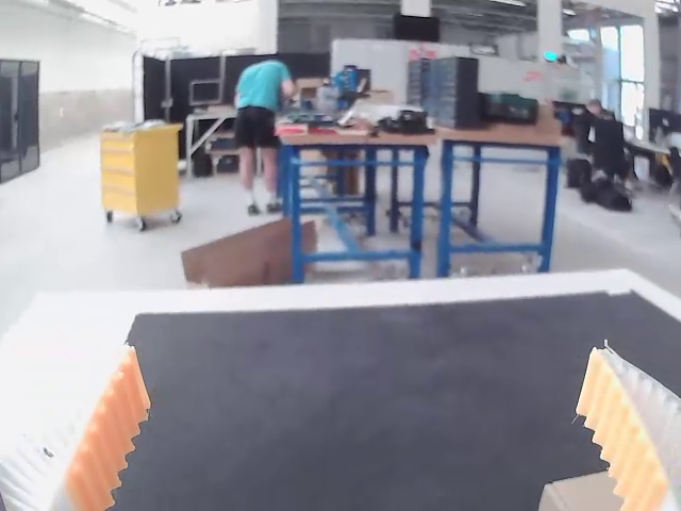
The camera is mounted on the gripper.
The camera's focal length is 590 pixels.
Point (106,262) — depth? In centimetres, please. 377.6 centimetres
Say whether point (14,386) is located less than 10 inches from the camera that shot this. no
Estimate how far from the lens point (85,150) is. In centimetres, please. 807.8 centimetres
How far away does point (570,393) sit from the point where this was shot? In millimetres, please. 742 millimetres
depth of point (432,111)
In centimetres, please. 346.7 centimetres
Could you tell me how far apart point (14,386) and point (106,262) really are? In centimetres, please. 336.2 centimetres
